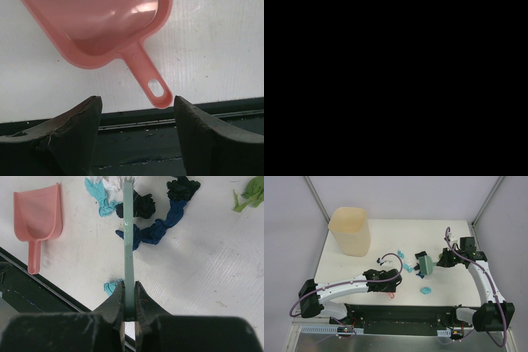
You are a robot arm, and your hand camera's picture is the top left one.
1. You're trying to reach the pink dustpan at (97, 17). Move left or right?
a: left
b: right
a
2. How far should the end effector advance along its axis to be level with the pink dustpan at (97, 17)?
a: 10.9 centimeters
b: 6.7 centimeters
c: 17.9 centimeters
a
